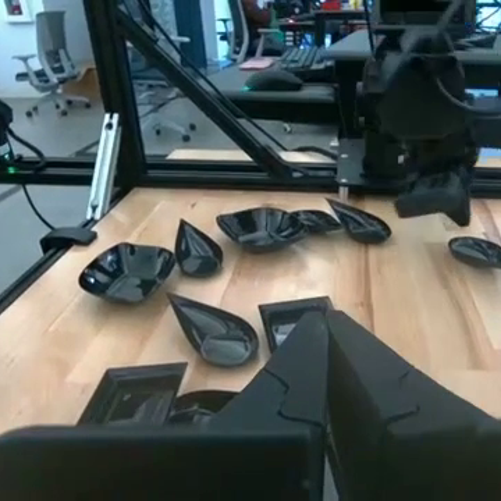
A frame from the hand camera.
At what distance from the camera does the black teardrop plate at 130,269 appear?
42.9 centimetres
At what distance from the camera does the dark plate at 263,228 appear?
50.9 centimetres
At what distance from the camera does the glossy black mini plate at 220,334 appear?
36.0 centimetres
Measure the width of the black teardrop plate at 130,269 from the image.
7.4 centimetres
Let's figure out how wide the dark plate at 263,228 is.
8.5 centimetres
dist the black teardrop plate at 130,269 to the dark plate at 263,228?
15.3 centimetres
